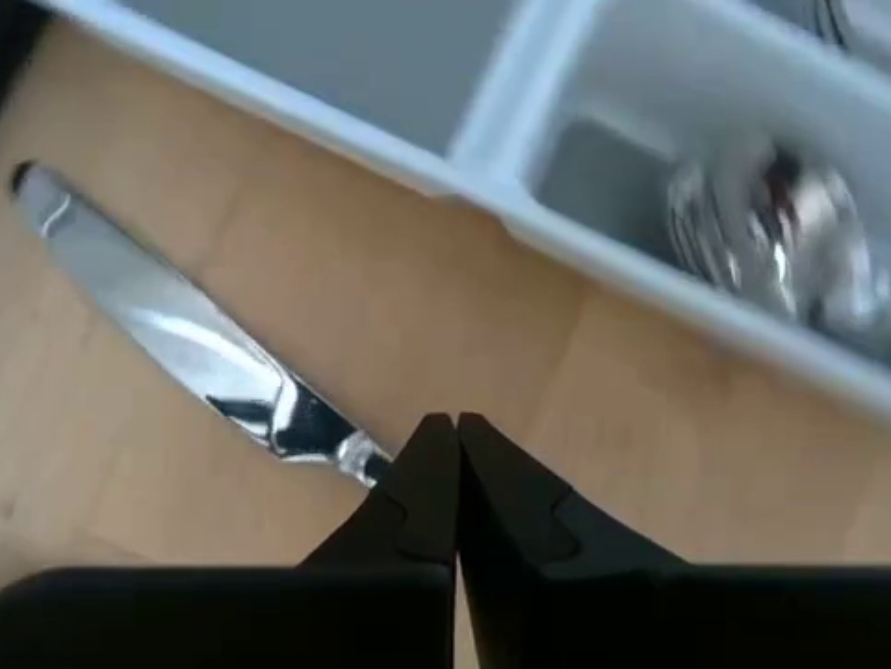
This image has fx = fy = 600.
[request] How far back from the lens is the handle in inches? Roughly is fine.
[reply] Its depth is about 6in.
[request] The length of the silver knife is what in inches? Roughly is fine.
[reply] 5in or so.
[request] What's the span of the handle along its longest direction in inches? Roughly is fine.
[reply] around 5in
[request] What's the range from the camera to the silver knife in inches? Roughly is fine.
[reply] Roughly 6in from the viewpoint.
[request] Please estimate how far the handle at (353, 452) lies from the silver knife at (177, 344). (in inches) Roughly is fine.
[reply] I get 2in.
